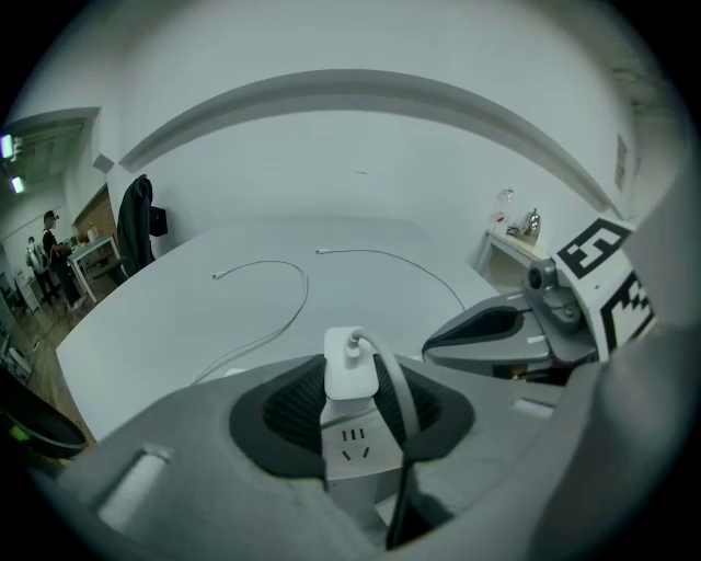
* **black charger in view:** nope
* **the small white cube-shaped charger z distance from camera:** 10.5 centimeters
